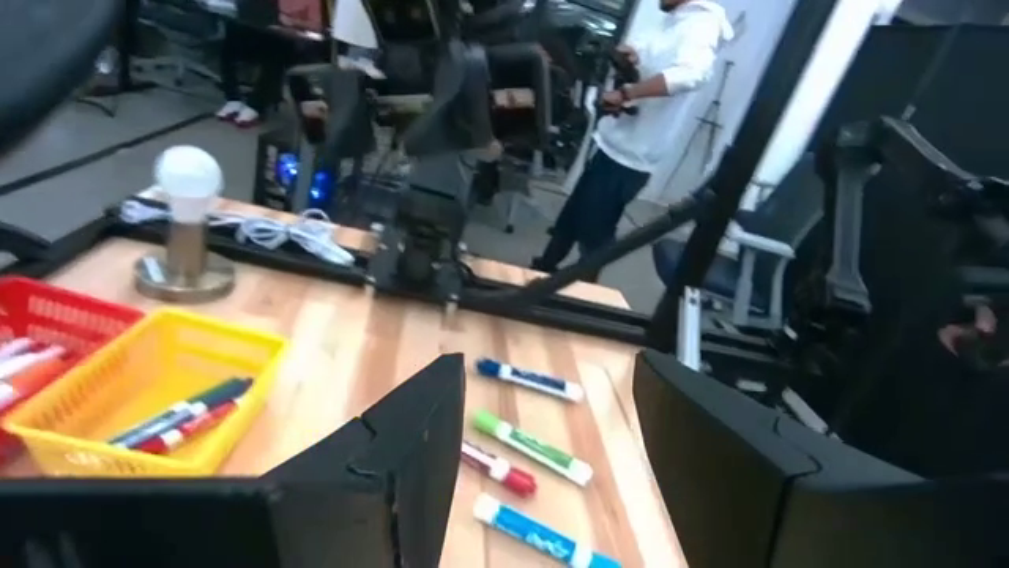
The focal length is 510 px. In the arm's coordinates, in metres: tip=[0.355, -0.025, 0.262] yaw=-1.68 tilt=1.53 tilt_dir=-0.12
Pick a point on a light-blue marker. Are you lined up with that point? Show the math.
Light-blue marker: pixel (495, 513)
Where the gripper would land, going straight down: below the picture
Gap right in the picture ≈ 0.038 m
Gap up in the picture ≈ 0.206 m
Picture right, in the arm's axes = (cos(yaw), sin(yaw)) = (cos(-1.68), sin(-1.68)) = (-0.109, -0.994)
Picture up, in the arm's axes = (-sin(yaw), cos(yaw)) = (0.994, -0.109)
Move = gap right × picture right + gap up × picture up = 0.038 × (-0.109, -0.994) + 0.206 × (0.994, -0.109) = (0.201, -0.060) m
Goal = tip + move = (0.355, -0.025) + (0.201, -0.060) = (0.556, -0.085) m
Length of the move = √(0.201² + (-0.060)²) = 0.210 m
Lined up (within 0.02 m)? 0.210 ≥ 0.02, so no
